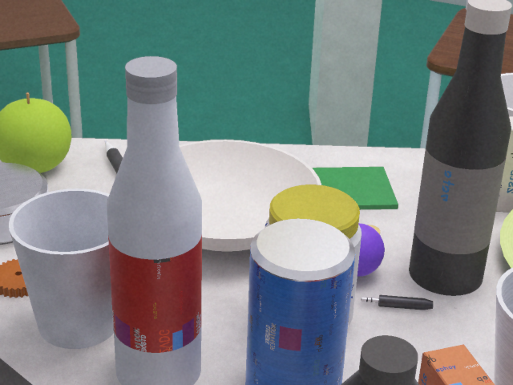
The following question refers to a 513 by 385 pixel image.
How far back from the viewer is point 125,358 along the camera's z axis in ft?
2.16

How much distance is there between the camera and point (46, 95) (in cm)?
292.5

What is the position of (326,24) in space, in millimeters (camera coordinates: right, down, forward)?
(191, -458, 2677)

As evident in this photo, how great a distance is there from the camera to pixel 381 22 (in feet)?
12.52

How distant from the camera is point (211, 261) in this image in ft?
2.64

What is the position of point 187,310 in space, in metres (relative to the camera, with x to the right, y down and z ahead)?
(-0.045, 0.077, 0.639)

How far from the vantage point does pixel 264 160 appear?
0.89 m

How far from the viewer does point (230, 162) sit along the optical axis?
0.90m

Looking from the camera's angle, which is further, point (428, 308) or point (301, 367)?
point (428, 308)

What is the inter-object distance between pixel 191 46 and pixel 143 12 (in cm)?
37.8

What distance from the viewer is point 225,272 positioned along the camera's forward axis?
2.602 feet

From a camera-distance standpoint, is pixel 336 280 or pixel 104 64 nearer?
pixel 336 280

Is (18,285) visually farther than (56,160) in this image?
No

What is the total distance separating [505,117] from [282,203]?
0.17m

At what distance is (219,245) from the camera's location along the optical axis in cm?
77.6

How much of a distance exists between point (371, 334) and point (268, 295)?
0.512 ft

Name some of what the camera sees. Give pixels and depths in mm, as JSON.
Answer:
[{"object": "bottle", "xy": [464, 160], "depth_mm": 713}, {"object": "tile", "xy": [361, 185], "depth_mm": 907}]

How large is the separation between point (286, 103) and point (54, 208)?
2485mm
